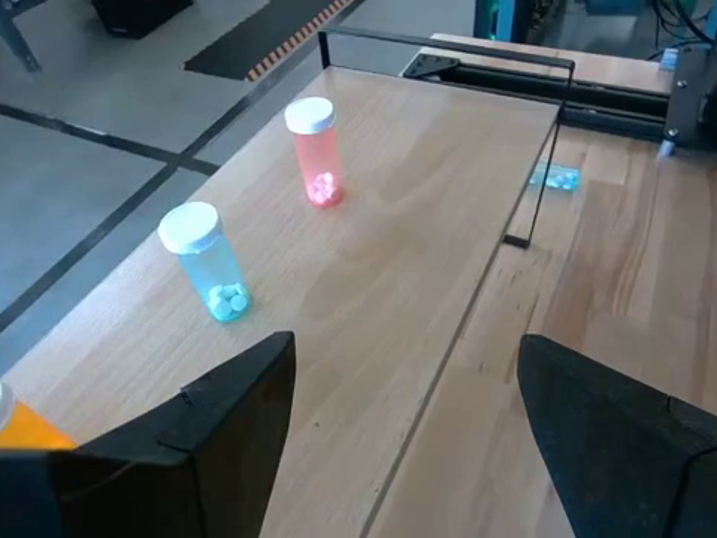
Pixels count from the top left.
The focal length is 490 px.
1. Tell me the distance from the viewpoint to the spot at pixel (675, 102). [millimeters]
539
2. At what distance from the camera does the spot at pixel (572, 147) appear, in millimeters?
548
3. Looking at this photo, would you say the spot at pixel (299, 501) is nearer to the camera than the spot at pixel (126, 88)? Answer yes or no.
Yes.
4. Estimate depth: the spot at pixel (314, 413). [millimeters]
213
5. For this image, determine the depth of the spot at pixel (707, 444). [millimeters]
59
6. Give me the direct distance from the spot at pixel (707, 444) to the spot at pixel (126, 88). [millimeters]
3033
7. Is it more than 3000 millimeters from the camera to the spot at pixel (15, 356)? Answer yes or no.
No.
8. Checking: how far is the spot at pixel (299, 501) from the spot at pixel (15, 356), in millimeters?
1662
